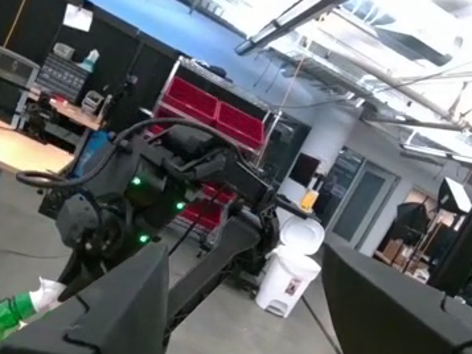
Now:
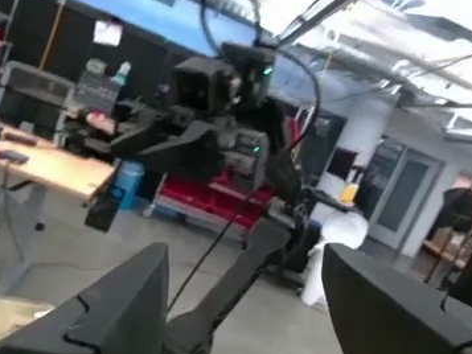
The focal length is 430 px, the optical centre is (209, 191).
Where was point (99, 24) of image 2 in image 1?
[70, 7]
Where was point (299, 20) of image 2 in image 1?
[273, 24]
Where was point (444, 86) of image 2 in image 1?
[406, 103]
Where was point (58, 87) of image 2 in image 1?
[21, 68]
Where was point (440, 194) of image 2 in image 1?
[394, 207]
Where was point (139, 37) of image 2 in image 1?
[111, 25]
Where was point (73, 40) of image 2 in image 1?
[41, 20]
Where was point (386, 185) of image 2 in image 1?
[344, 195]
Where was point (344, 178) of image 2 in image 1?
[305, 185]
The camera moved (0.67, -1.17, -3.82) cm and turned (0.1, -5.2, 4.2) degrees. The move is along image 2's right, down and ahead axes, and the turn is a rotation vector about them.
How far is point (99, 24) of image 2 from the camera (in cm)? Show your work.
Same point in image 1: (70, 7)
Lens distortion: small
Without the rotation = (70, 7) rotated by (-0.1, 5.2, -4.2) degrees = (99, 22)
Shift in y = 22 - 24 = -2 px, too small to triangulate
Depth ≈ 443.0 cm
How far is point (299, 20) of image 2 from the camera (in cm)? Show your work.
Same point in image 1: (273, 24)
Lens distortion: small
Without the rotation = (273, 24) rotated by (-0.1, 5.2, -4.2) degrees = (301, 16)
Shift in y = 16 - 20 = -4 px, too small to triangulate
Depth ≈ 429.9 cm
